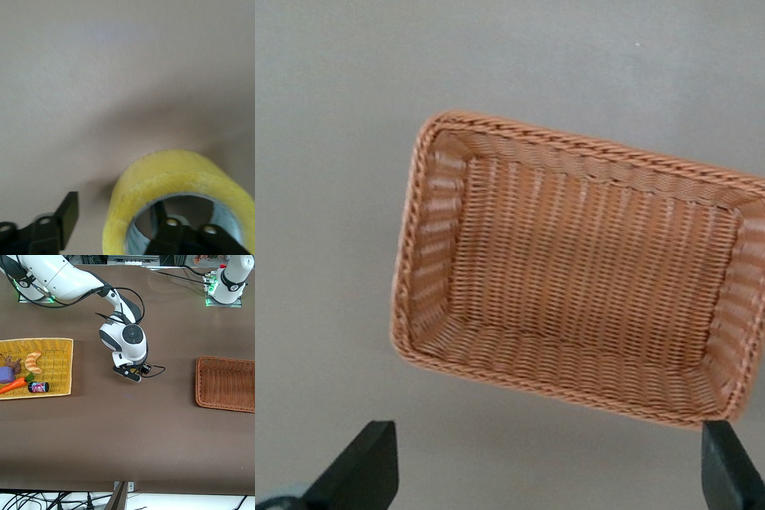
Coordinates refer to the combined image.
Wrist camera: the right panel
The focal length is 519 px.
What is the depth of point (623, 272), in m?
0.525
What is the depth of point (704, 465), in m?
0.144
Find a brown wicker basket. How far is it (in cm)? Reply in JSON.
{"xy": [419, 243], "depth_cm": 48.0}
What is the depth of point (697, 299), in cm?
52.6
